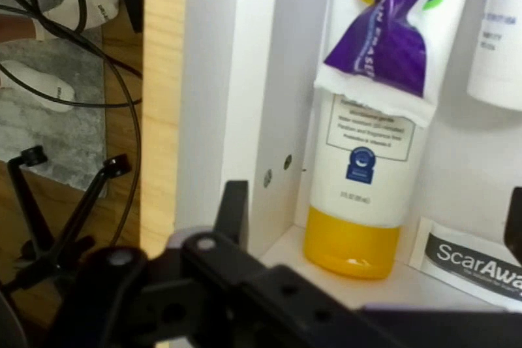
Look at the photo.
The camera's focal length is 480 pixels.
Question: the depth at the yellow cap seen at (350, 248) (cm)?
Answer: Maybe 22.1 cm.

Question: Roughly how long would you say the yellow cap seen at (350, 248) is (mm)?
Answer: My estimate is 43 mm.

